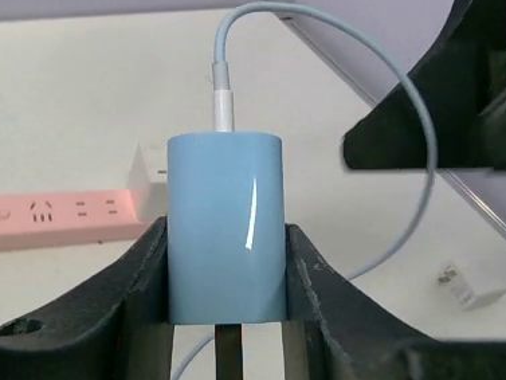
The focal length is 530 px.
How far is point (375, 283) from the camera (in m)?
0.59
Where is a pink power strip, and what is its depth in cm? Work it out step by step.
Location: (11, 222)
Edges: (46, 194), (49, 246)
Size in the image = √((49 - 46)² + (246 - 194)²) = 52 px
Actual size ≈ 4.8 cm
Depth = focal length · actual size / size in the image = 530 · 4.8 / 52 = 48.9 cm
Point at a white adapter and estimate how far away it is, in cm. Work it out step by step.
Location: (477, 288)
Edges: (453, 262), (490, 304)
Size in the image = √((490 - 453)² + (304 - 262)²) = 56 px
Actual size ≈ 6.7 cm
Depth = focal length · actual size / size in the image = 530 · 6.7 / 56 = 63.4 cm
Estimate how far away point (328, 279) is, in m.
0.10
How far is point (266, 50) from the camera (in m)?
0.86
